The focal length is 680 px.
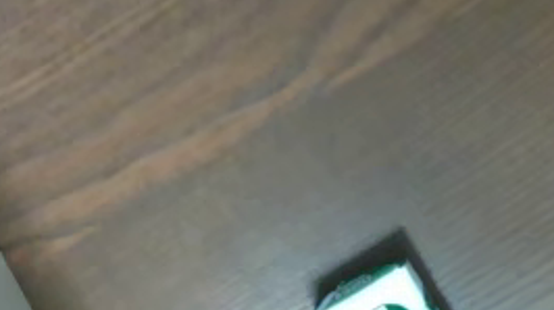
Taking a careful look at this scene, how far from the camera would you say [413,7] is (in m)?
0.339

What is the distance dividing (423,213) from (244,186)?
94 millimetres

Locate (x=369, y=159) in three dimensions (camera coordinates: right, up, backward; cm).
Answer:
(4.9, -0.2, -34.7)

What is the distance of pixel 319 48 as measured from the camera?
0.349 m

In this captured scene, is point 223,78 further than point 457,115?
Yes

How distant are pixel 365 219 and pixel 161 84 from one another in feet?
0.415

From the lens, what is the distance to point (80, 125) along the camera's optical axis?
375 millimetres

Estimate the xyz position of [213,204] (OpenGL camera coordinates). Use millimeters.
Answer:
(-31, -26, -364)

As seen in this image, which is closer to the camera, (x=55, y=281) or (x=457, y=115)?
(x=457, y=115)

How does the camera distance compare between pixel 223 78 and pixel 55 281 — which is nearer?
pixel 223 78

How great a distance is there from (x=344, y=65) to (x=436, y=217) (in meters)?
0.091

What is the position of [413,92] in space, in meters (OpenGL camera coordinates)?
(0.071, 0.032, -0.341)

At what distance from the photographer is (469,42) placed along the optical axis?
0.334 metres

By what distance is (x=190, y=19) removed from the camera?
0.361m

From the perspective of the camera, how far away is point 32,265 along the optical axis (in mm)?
385

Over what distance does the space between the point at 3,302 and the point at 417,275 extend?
8.30 inches

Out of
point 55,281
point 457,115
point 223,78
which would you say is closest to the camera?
point 457,115

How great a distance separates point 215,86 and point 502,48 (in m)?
0.149

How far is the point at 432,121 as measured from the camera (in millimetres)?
340

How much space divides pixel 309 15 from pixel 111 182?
13.5cm

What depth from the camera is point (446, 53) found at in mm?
336

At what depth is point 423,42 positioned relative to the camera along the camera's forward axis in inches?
13.32

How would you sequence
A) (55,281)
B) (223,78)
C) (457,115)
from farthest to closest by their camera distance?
(55,281) → (223,78) → (457,115)
